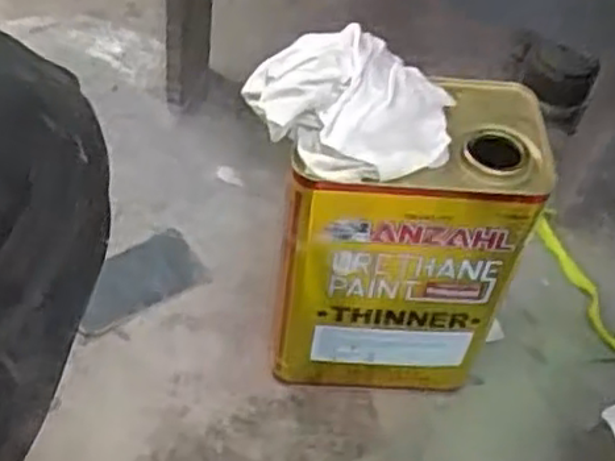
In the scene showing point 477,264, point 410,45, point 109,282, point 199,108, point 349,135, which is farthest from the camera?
point 199,108

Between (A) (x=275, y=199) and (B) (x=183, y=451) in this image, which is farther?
(A) (x=275, y=199)

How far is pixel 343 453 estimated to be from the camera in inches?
26.70

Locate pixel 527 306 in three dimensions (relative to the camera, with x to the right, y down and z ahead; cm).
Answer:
(21.3, 7.3, 81.2)

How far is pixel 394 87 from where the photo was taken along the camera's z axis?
1.764 feet

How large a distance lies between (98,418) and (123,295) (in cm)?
12.5

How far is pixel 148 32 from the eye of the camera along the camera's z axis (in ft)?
3.492

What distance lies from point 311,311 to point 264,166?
0.316 meters

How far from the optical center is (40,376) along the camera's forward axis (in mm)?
423

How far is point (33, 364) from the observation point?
411mm

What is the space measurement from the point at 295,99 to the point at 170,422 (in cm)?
30.4

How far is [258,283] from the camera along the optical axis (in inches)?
31.03

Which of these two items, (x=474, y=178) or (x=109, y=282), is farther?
(x=109, y=282)

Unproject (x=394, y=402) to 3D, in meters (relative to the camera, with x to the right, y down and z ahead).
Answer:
(0.073, 0.145, 0.709)

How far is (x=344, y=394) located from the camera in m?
0.706

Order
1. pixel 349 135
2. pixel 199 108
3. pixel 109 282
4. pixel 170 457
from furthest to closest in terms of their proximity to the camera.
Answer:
1. pixel 199 108
2. pixel 109 282
3. pixel 170 457
4. pixel 349 135

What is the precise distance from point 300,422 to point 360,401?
54 millimetres

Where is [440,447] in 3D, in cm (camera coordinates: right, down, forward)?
(10.9, 17.7, 68.5)

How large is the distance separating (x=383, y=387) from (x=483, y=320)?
0.396 feet

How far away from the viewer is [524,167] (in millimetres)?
540

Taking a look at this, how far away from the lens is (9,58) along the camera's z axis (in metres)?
0.318

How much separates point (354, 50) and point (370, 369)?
10.69 inches

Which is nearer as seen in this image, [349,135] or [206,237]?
[349,135]
